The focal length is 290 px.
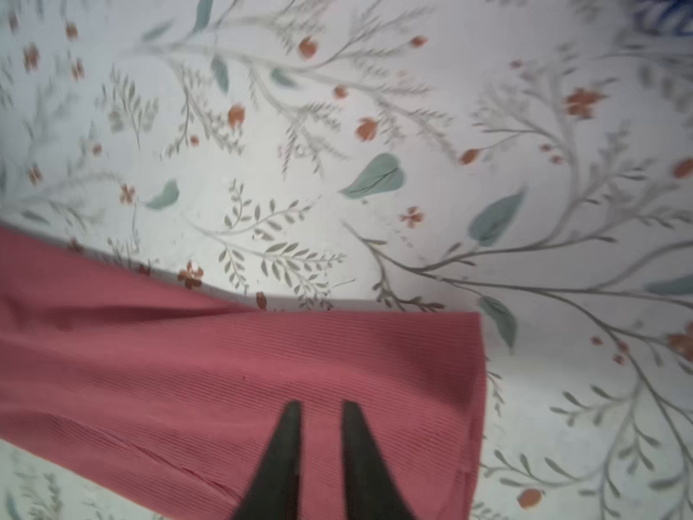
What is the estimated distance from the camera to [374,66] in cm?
15.4

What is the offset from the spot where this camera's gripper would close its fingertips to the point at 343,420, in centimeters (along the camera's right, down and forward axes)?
(0.8, -0.6, -1.2)

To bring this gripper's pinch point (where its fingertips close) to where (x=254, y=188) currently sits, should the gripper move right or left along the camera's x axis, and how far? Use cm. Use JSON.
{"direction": "left", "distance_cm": 4.5}

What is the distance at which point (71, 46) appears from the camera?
0.603 ft

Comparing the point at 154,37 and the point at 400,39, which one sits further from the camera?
the point at 154,37

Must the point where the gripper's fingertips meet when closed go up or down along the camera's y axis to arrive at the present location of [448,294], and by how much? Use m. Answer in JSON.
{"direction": "up", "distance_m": 0.032}

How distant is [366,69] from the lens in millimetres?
154

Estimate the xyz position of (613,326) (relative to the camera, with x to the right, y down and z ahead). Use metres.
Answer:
(0.118, 0.027, 0.140)

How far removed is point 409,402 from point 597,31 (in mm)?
180

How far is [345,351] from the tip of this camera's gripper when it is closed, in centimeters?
4.6

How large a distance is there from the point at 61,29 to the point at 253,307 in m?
0.232

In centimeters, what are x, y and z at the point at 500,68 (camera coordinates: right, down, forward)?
(7.4, -8.7, 14.5)

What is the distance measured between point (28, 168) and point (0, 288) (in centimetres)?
8.2

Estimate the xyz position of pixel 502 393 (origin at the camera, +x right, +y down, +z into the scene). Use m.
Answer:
(0.074, 0.060, 0.147)

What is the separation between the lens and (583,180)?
0.462ft

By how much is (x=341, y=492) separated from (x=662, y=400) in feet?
0.498

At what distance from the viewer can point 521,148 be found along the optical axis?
0.474 ft

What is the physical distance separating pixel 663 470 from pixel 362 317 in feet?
0.462

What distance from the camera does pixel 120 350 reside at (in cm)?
16.7

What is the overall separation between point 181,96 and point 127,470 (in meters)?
0.223

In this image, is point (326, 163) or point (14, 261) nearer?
point (326, 163)

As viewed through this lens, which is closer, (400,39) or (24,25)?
(400,39)

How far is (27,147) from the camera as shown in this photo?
0.625 ft

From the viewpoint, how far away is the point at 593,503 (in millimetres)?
142

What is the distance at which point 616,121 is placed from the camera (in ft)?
0.455
